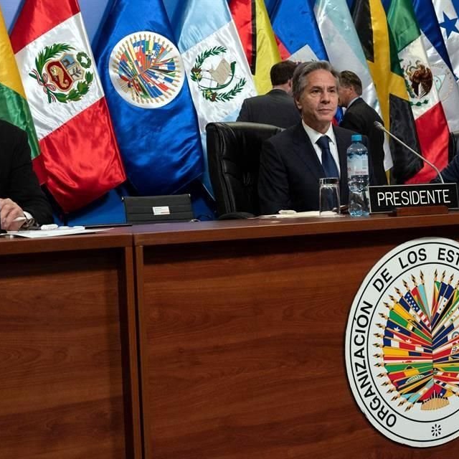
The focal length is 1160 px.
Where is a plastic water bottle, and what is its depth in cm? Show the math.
Position in the image: (357, 176)
Edges: (356, 134), (358, 216)
Span in pixels = sqrt((358 - 356)**2 + (216 - 134)**2) = 82 px
Physical span ~ 24.5 cm
Distance from the camera = focal length * physical span / span in pixels = 1160 * 24.5 / 82 = 346.6 cm
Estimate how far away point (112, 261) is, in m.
2.45
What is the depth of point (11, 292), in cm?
237.2
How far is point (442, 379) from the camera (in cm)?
266.5
